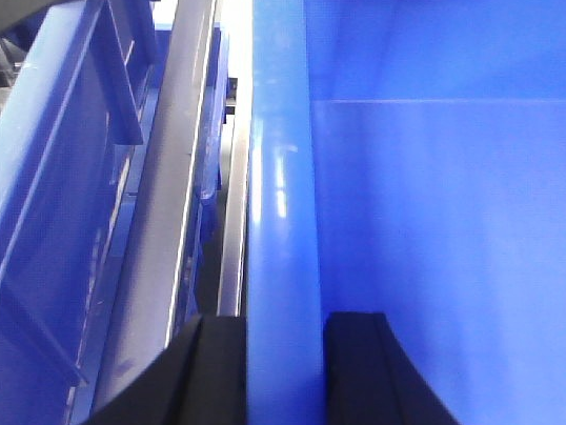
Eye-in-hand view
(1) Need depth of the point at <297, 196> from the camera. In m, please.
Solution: 0.118 metres
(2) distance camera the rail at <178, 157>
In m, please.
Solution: 0.365 metres
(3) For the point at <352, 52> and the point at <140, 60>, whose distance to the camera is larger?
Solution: the point at <140, 60>
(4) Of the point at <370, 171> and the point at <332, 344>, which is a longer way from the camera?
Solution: the point at <370, 171>
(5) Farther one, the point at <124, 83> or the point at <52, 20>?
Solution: the point at <124, 83>
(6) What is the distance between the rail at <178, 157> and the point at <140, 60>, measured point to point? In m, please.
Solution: 0.118 metres
